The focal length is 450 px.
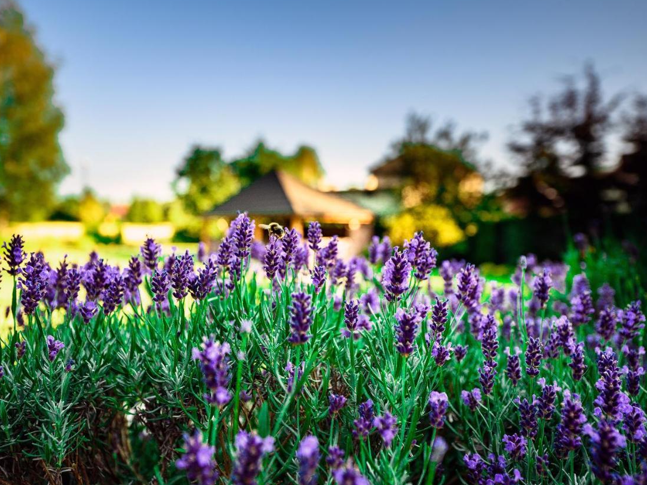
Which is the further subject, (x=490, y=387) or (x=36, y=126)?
(x=36, y=126)

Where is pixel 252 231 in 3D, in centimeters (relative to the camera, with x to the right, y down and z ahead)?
(-30, -5, 185)

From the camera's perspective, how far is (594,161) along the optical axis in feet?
56.5

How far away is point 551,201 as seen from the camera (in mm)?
17341

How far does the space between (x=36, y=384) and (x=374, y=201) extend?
29165 mm

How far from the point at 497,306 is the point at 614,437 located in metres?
1.87

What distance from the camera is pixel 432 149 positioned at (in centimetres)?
2406

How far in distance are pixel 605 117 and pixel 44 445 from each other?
2021cm

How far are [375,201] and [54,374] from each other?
95.4 feet

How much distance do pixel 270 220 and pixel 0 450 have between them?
19959 millimetres

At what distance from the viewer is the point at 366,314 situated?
94.2 inches

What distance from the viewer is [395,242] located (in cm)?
2163

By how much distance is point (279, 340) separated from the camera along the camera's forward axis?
5.58 ft

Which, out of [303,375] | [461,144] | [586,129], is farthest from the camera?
[461,144]

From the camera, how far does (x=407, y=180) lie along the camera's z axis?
24.3 meters

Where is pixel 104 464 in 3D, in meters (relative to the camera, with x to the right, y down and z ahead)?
(-1.00, 1.01, 2.03)

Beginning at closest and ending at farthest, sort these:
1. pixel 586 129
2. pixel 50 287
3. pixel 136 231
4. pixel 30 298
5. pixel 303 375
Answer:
pixel 303 375 → pixel 30 298 → pixel 50 287 → pixel 586 129 → pixel 136 231

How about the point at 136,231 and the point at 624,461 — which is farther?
the point at 136,231

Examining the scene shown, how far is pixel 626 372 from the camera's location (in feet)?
6.37

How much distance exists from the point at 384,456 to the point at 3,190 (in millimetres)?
33386

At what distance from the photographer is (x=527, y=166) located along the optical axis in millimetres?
17493

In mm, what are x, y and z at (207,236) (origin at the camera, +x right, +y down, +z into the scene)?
(-8285, -421, 31883)
